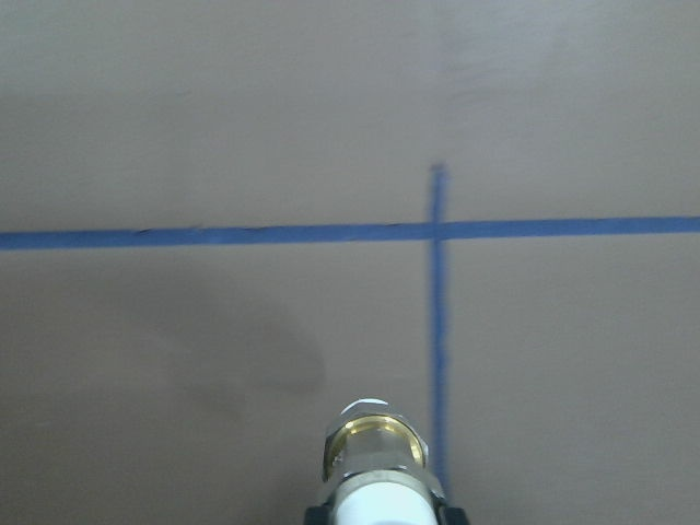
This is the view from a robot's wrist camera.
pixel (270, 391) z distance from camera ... 28 centimeters
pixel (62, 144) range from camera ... 28 centimeters
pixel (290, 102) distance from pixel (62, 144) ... 13 centimeters
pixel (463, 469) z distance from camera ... 28 centimeters
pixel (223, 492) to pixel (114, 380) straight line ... 8 centimeters
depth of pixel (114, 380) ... 27 centimeters
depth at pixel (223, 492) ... 27 centimeters
